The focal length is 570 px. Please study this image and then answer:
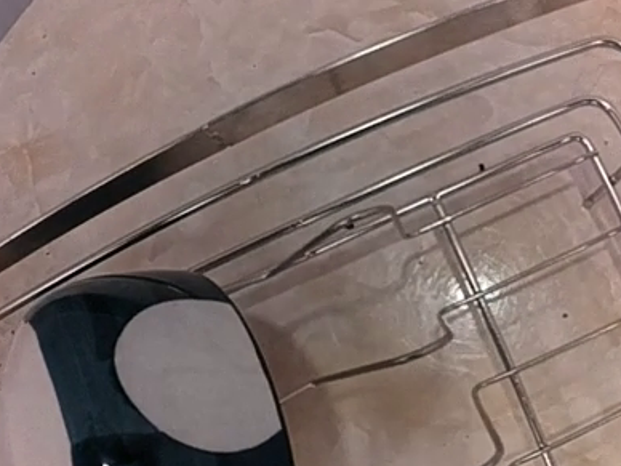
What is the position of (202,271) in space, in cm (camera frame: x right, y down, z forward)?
(-4.8, 1.7, 24.9)

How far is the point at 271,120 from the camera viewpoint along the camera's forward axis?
0.446 feet

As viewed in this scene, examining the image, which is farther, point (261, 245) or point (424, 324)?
point (261, 245)

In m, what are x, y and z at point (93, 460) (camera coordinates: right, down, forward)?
(-0.045, 0.045, 0.103)

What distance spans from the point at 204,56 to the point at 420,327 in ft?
0.551

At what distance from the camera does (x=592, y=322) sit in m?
0.205

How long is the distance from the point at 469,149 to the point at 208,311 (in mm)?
144

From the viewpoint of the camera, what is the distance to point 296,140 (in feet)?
0.823

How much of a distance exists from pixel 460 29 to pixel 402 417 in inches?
5.94

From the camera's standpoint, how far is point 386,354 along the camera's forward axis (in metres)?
0.222

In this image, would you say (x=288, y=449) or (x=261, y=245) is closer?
(x=288, y=449)

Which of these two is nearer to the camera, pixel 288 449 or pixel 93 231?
pixel 288 449

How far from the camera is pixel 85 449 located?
10.4 cm

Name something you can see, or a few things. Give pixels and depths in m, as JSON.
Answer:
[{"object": "bowl", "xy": [159, 452], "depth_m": 0.106}]

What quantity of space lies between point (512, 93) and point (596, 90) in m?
0.039

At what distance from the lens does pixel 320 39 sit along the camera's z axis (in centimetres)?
26.0

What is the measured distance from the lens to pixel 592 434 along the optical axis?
7.68 inches

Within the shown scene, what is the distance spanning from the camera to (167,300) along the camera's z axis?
0.437ft
